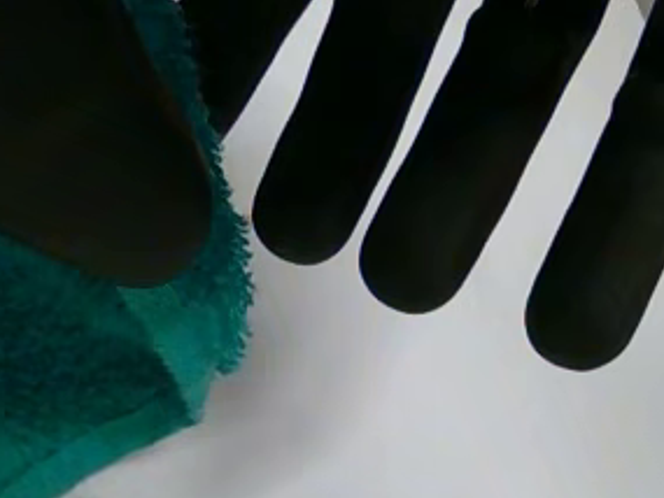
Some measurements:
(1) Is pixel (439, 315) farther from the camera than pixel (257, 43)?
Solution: Yep
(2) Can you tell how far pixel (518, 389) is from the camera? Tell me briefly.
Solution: Approximately 288 mm.
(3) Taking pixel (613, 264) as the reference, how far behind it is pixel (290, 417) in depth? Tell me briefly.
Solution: Depth difference is 89 mm.
